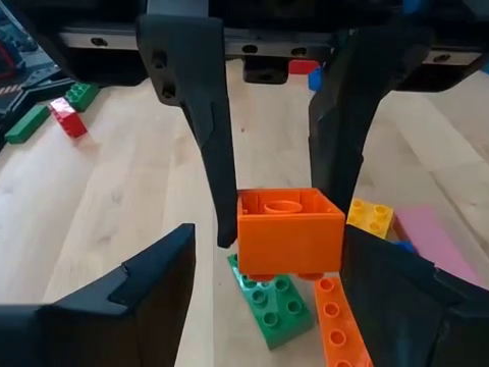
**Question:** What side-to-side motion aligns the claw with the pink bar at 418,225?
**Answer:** Right: 117 millimeters.

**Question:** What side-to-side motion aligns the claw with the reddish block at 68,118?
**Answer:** Left: 226 millimeters.

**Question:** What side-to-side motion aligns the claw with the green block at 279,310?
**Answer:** Right: 16 millimeters.

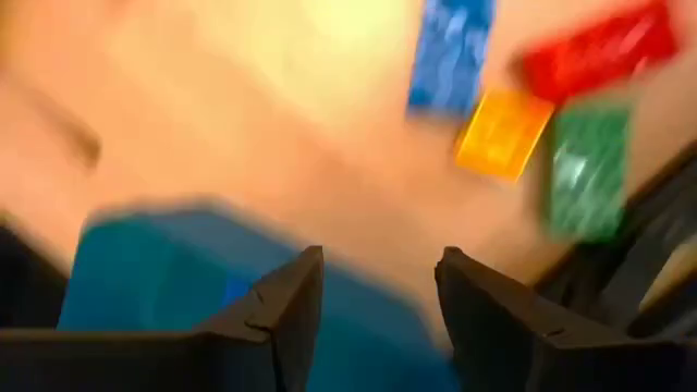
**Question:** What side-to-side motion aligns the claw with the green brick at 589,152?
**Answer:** Right: 104 millimeters.

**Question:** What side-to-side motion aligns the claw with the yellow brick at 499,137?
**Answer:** Right: 61 millimeters.

